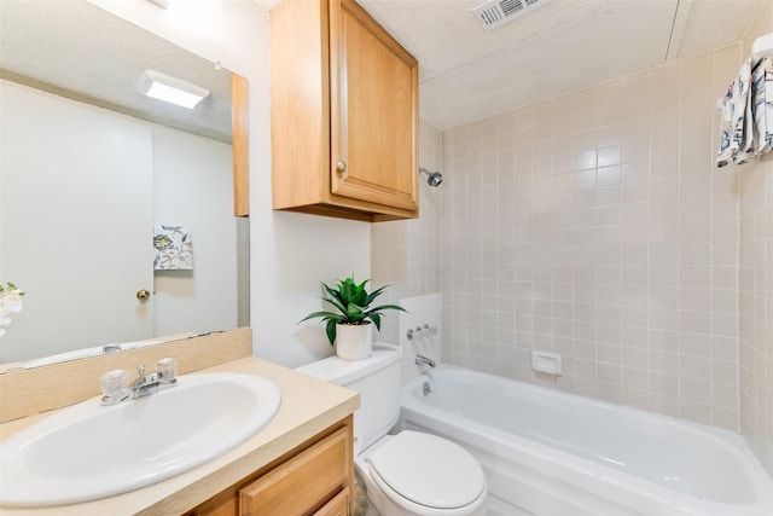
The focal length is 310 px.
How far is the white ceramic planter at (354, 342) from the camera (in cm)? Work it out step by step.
Edges: (353, 324), (353, 361)
True size ≈ 15.3 cm
Apparent size = 361 − 324 = 37 px
Depth = focal length × true size ÷ apparent size = 310 × 15.3 ÷ 37 = 128.2 cm
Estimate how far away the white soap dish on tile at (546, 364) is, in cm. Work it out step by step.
Edges: (531, 362), (562, 362)
True size ≈ 19.2 cm
Apparent size = 562 − 531 = 31 px
Depth = focal length × true size ÷ apparent size = 310 × 19.2 ÷ 31 = 192.0 cm
